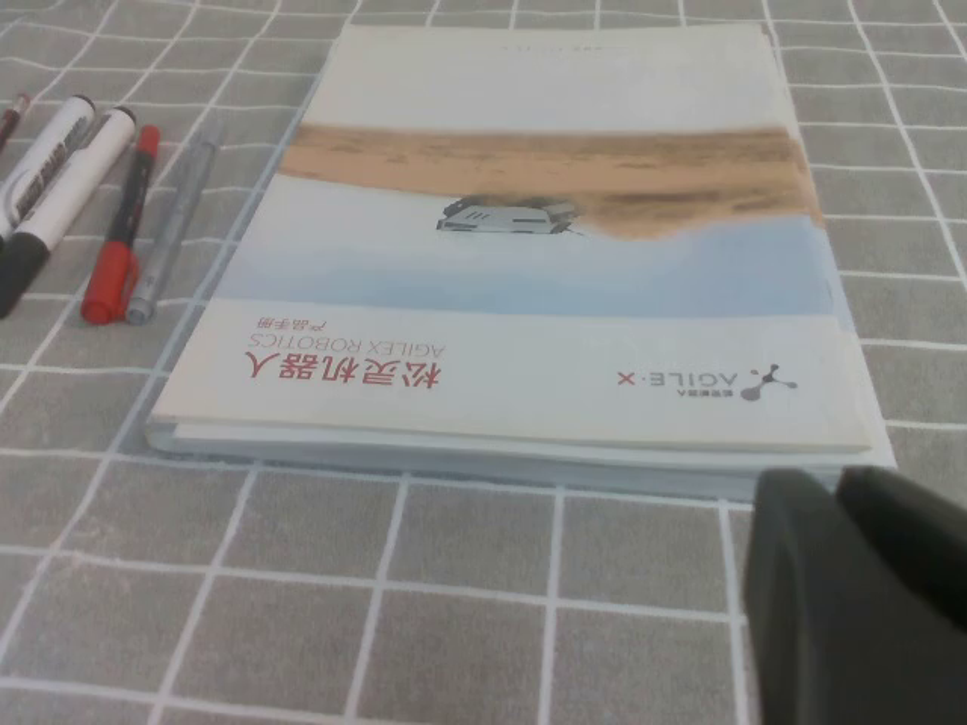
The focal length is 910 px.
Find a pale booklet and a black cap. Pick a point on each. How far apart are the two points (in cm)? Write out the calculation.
Pale booklet: pixel (532, 256), depth ≈ 33.1 cm
Black cap: pixel (24, 256), depth ≈ 36.0 cm
Offset across the image ≈ 19.6 cm
Depth offset = 36.0 − 33.1 = 2.9 cm
Straight-line distance = √(offset across the image² + depth offset²) = √(19.6² + 2.9²) = 19.8 cm
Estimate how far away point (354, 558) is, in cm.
26.0
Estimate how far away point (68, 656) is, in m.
0.242
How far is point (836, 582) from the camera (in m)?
0.085
